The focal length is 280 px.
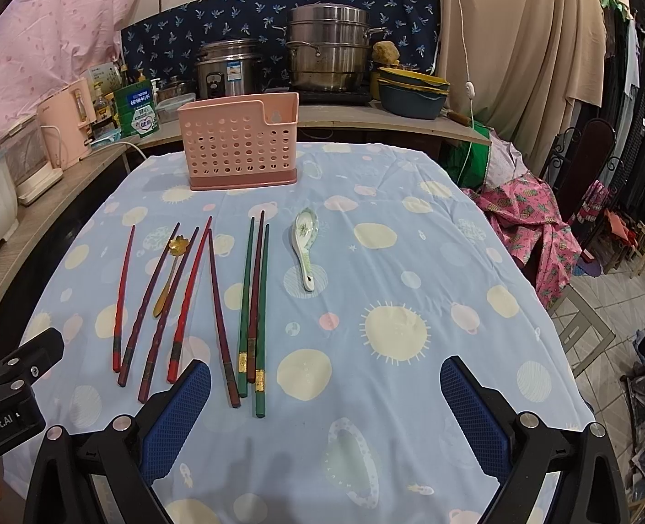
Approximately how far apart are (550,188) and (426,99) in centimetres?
66.3

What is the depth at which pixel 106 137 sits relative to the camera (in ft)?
2.134

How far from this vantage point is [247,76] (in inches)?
33.05

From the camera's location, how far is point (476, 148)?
83.9 cm

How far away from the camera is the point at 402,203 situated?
16.57 inches

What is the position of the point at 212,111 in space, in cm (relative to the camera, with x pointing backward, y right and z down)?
(-35.1, -15.9, -22.3)

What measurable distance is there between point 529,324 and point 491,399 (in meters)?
0.259

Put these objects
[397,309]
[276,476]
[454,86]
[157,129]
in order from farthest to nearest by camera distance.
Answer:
[454,86] > [157,129] > [397,309] > [276,476]

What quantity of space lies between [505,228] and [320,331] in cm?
85.1

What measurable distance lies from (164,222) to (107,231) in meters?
0.112

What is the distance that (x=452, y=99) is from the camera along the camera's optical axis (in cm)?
100.8

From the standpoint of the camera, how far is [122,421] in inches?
2.38

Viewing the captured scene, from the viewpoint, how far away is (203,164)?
16.32 inches

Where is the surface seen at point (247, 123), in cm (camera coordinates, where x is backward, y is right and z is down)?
(-37.4, -11.1, -20.5)

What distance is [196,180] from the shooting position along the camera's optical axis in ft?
1.425

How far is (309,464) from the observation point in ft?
0.549

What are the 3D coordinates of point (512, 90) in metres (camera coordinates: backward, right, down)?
(-0.896, 0.849, -0.804)

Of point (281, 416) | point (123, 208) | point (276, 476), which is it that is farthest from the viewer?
point (123, 208)

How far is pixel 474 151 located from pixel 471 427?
39.77 inches

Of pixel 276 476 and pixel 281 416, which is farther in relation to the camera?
pixel 281 416

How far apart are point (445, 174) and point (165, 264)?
53.1 centimetres

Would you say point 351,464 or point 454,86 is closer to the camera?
point 351,464

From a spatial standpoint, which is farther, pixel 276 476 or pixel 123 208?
pixel 123 208
